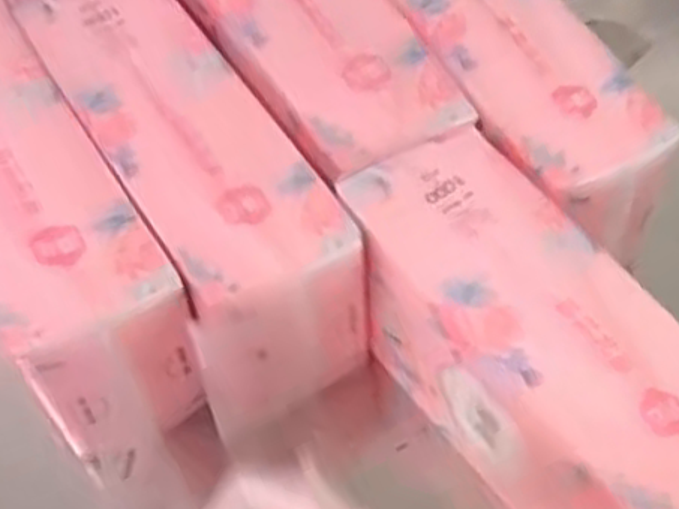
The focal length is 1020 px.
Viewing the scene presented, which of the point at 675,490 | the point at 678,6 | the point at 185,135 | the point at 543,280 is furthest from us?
the point at 678,6

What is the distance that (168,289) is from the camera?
1.679 feet

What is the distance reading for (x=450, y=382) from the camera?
1.763 ft

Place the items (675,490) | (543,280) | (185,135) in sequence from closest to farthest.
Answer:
(675,490)
(543,280)
(185,135)

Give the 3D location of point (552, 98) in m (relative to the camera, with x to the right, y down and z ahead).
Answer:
(0.119, -0.087, 0.567)

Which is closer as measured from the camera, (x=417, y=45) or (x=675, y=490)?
(x=675, y=490)

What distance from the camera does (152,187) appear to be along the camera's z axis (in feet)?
1.802

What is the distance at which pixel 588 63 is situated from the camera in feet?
1.896

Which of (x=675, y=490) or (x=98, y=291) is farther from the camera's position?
(x=98, y=291)

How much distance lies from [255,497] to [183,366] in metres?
0.139

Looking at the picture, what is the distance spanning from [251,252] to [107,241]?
0.073 metres

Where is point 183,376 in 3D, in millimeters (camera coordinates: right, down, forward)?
(-85, 68, 571)

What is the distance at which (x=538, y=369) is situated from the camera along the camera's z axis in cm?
47.0

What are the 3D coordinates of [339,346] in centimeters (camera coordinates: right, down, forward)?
(0.0, 5.3, 58.2)

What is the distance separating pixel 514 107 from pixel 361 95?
3.36 inches

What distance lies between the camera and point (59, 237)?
1.736 feet

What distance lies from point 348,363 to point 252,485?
0.169 m

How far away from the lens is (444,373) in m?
0.538

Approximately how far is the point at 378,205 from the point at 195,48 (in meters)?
0.155

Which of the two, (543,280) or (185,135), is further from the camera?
(185,135)

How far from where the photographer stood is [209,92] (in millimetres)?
585

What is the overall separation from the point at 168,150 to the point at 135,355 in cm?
11.2

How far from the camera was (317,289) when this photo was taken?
0.527 m
